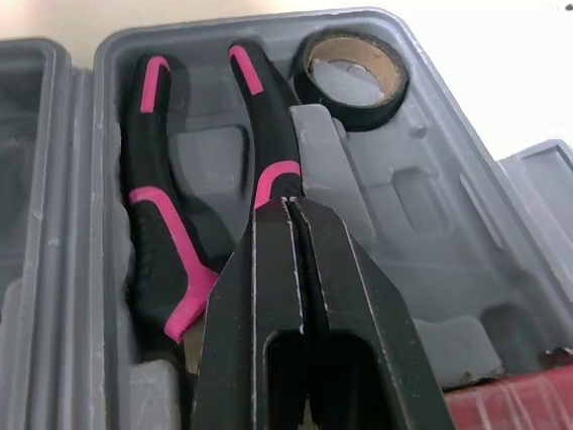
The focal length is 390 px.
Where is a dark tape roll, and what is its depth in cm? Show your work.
Position in the image: (361, 112)
Edges: (301, 47), (398, 106)
Size in the image = sqrt((398 - 301)^2 + (106 - 47)^2) = 114 px
Real size ≈ 4.0 cm
Depth = focal length * real size / size in the image = 390 * 4.0 / 114 = 13.7 cm
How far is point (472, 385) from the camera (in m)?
0.086
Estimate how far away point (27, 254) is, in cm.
9.8
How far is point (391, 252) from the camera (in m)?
0.108
